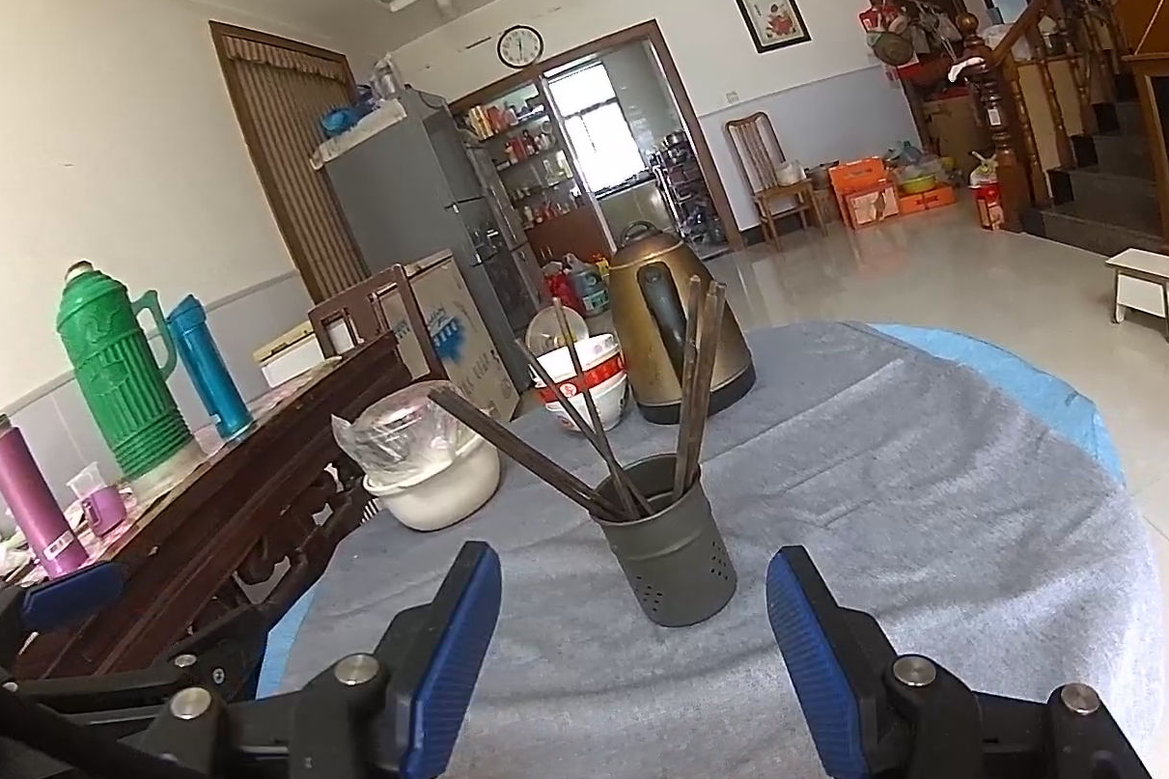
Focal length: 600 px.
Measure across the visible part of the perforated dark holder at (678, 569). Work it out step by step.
Actual span ≈ 12.4 cm
Edges: (630, 465), (706, 618)
Span in pixels = √((706 - 630)² + (618 - 465)²) = 171 px
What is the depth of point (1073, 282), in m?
1.868
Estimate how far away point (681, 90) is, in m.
4.255
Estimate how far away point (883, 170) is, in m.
3.794
